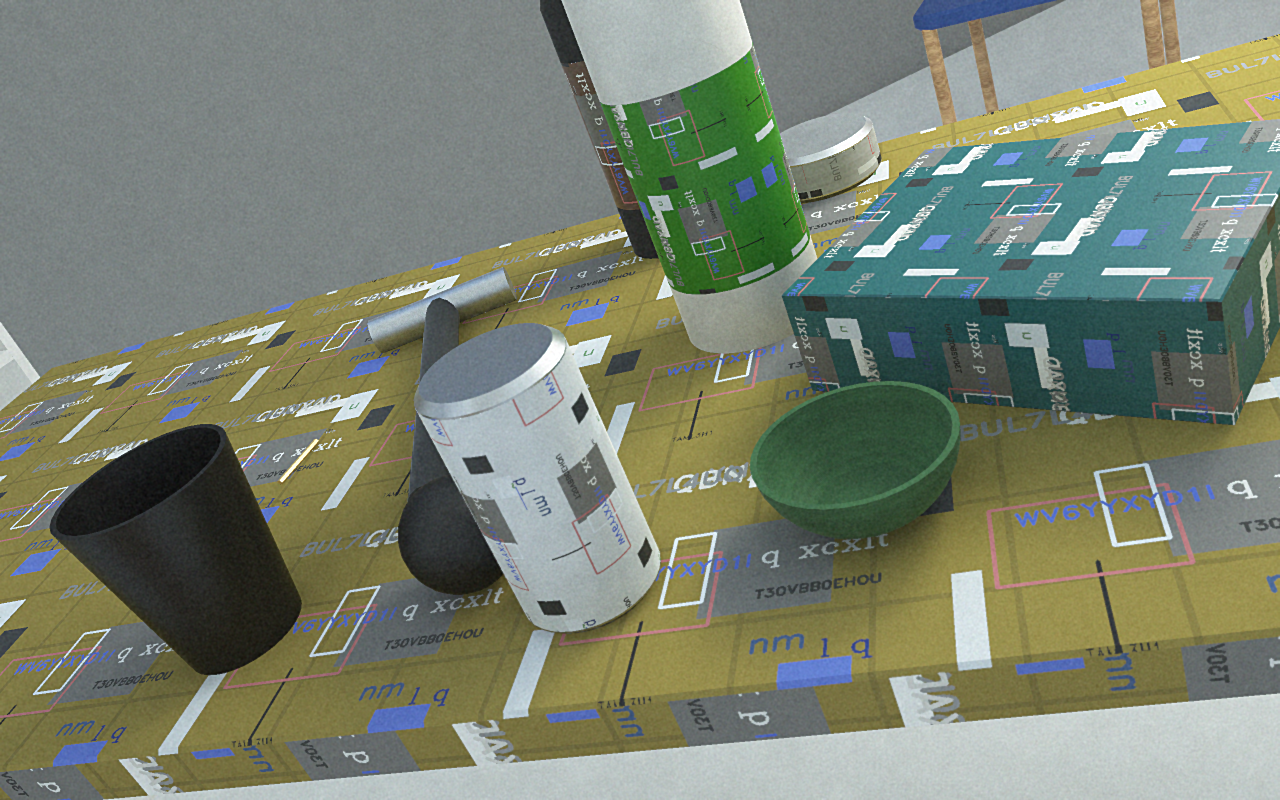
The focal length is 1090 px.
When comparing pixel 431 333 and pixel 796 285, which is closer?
pixel 796 285

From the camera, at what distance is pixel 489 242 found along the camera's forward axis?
305.7cm

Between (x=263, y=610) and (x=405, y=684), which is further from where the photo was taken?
(x=263, y=610)

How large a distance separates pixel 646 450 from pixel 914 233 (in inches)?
6.93

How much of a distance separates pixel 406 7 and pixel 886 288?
100.19 inches

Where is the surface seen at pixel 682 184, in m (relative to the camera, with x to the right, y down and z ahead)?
(0.023, -0.115, 0.583)

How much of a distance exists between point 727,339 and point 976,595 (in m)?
0.26

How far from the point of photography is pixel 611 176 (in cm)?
77.9

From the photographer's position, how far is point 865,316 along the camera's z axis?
51.7cm

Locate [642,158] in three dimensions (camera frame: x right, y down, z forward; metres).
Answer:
(0.001, -0.129, 0.586)

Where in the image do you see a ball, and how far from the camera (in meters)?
[445,541], 0.489 meters

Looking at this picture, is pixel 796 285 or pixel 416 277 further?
pixel 416 277

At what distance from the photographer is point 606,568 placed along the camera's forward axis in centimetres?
45.3

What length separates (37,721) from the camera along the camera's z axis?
563 millimetres

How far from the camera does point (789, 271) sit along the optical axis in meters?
0.61

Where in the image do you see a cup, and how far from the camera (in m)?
(185,548), 0.499 m

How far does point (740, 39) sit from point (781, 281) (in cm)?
13.2

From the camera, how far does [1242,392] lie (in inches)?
17.30

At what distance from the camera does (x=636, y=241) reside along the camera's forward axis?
0.80 meters
